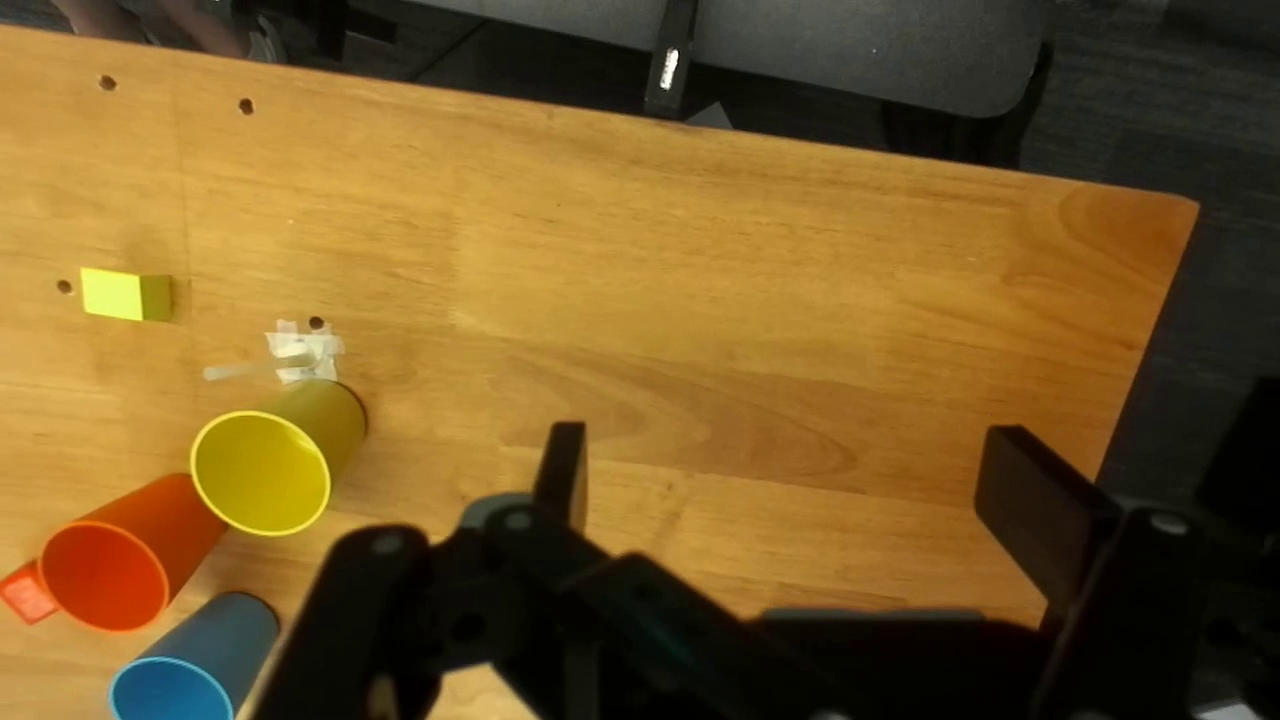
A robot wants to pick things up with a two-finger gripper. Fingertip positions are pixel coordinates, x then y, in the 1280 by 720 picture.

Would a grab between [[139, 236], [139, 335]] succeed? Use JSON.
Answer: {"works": true}

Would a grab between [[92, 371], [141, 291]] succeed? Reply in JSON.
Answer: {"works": false, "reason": "finger_hits_object"}

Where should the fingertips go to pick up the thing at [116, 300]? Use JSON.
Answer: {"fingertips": [[90, 241], [185, 338]]}

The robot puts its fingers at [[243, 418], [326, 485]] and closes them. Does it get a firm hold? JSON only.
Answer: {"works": false, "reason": "too_narrow"}

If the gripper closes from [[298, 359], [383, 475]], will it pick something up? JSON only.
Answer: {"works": false, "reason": "slips"}

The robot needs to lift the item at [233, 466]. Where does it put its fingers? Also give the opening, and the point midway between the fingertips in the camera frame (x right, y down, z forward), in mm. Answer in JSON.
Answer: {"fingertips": [[226, 398], [341, 504]], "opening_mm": 90, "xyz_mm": [-213, 53, 436]}

